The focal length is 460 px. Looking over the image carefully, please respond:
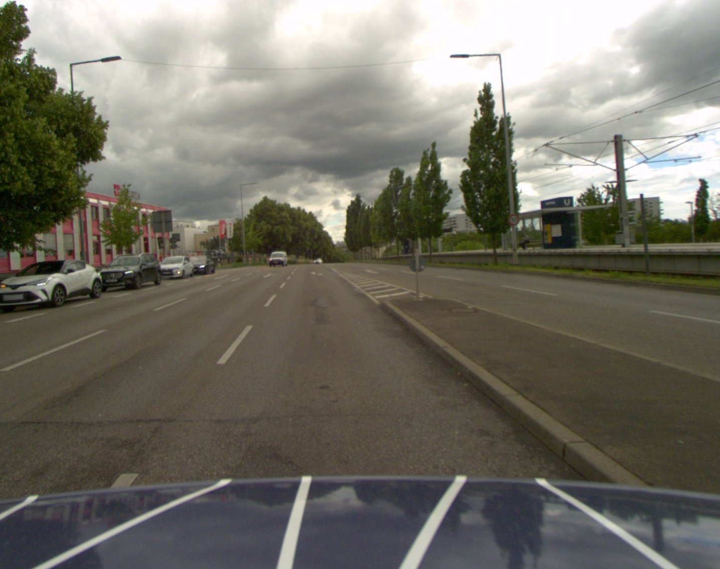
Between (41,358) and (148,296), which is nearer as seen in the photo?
(41,358)

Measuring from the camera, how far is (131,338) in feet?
28.6

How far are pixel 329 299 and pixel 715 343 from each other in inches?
359

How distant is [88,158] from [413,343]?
15.9 m

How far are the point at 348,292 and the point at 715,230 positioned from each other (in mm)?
59668

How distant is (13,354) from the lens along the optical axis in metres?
7.37

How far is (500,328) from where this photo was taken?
8.43m

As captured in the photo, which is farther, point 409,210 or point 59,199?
point 409,210

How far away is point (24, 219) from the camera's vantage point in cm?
1684

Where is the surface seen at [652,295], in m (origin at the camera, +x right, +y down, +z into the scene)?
(7.82, 0.24, 13.49)

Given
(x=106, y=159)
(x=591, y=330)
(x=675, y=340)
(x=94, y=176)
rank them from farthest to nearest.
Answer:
(x=94, y=176)
(x=106, y=159)
(x=591, y=330)
(x=675, y=340)

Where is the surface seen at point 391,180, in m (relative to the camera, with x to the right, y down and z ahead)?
(3.09, -11.08, 48.65)

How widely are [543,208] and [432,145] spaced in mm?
9809

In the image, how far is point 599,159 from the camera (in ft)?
88.7

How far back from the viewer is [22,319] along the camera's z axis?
11.5 metres

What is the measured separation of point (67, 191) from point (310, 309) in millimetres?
10412

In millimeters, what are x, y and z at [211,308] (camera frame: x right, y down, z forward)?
(-4301, 671, 12827)

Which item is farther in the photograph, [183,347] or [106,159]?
[106,159]

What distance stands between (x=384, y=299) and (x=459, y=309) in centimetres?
348

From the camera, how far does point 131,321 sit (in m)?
10.7

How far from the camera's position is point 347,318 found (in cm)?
1053

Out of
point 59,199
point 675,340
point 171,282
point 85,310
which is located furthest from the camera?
point 171,282

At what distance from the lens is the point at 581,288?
51.5 feet
